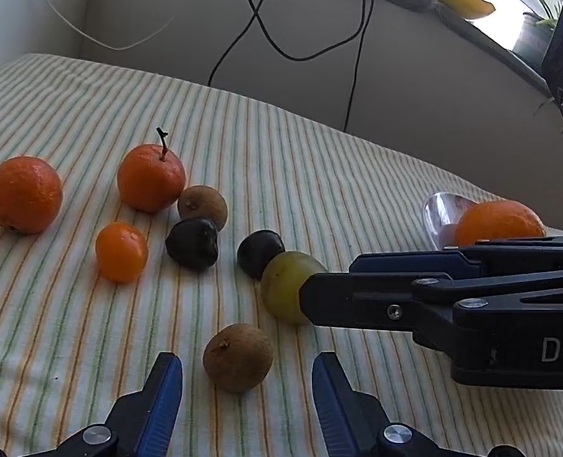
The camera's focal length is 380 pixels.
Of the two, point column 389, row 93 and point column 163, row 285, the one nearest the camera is point column 163, row 285.
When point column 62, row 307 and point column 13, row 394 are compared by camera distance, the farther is point column 62, row 307.
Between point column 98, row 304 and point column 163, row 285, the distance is 0.03 m.
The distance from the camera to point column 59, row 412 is 0.10 m.
